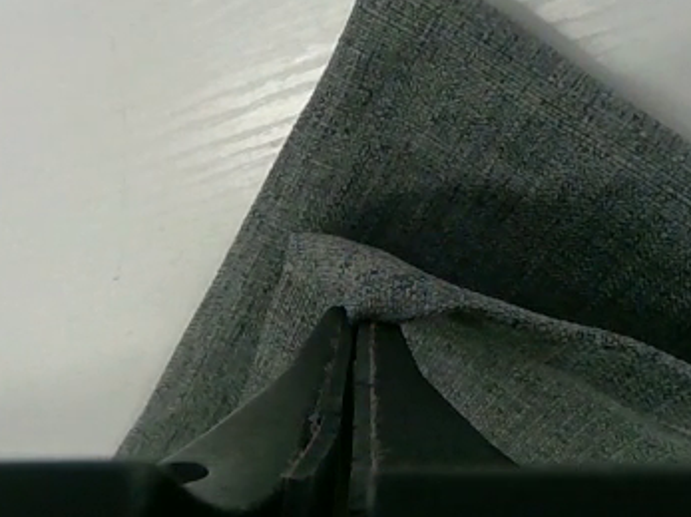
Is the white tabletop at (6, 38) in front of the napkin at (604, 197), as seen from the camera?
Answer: No
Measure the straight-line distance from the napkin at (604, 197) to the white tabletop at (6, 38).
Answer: ~161 mm
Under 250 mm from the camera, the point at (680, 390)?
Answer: Yes
